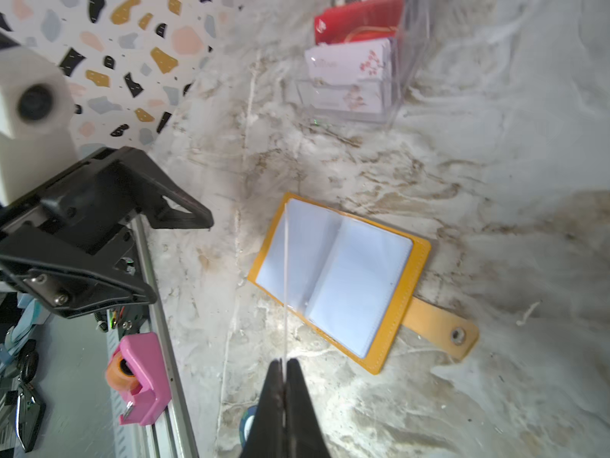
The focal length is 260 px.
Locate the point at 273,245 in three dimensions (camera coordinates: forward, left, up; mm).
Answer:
(276, 35, -17)

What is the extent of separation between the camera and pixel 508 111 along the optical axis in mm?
207

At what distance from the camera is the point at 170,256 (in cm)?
38.7

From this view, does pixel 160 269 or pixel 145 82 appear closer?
pixel 160 269

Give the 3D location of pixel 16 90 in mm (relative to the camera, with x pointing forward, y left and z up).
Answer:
(110, 137, 62)

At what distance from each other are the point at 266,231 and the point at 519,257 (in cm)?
22.0

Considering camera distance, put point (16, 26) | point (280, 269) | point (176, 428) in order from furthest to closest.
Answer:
point (16, 26) → point (176, 428) → point (280, 269)

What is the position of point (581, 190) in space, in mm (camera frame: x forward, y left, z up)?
(175, -171, 23)

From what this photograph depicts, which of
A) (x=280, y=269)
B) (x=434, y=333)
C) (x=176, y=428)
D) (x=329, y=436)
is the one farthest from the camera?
(x=176, y=428)

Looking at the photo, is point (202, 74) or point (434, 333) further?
point (202, 74)

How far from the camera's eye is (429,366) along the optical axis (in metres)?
0.187

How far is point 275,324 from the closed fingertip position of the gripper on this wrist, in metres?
0.169

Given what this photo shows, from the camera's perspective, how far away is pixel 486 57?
22.7 centimetres

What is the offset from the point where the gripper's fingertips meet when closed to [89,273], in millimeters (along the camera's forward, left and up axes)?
(39, 111, 26)

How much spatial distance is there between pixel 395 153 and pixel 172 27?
0.548m

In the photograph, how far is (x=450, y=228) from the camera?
0.670ft

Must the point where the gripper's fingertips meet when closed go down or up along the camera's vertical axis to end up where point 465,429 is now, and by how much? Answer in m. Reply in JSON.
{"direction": "down", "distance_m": 0.067}

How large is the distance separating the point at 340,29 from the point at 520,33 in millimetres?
147

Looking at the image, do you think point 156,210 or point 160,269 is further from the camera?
point 160,269

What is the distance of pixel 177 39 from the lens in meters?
0.519

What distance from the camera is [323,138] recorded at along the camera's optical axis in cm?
29.4

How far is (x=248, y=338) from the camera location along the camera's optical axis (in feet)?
0.884

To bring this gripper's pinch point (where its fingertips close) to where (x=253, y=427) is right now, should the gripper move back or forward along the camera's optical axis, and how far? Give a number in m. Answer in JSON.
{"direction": "back", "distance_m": 0.030}

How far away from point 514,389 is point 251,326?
0.212 m

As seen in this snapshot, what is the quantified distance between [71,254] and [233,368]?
0.192 meters

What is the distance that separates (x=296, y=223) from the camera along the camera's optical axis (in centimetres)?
26.7

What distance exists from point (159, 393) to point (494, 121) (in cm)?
42.0
